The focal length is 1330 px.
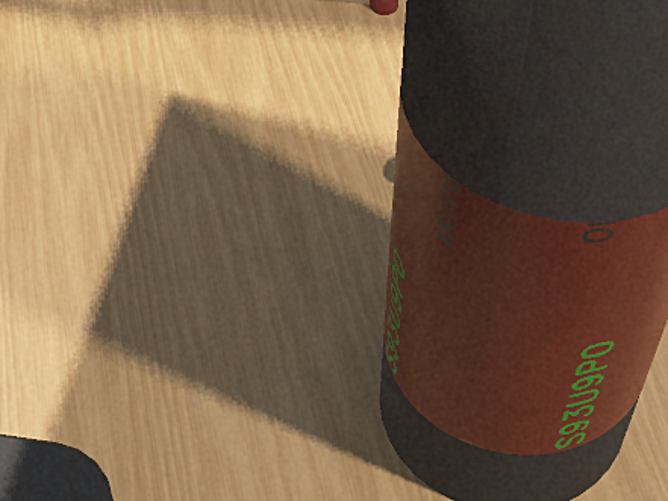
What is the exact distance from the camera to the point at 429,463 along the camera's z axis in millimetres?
435

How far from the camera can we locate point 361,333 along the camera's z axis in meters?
0.483

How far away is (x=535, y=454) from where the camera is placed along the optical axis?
1.339ft

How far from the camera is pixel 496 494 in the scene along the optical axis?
430mm

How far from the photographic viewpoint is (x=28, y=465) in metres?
0.439

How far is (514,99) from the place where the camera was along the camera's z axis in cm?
29.1

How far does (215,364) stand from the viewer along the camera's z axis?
0.475 metres

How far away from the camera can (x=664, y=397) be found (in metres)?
0.467

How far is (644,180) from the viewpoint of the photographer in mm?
307
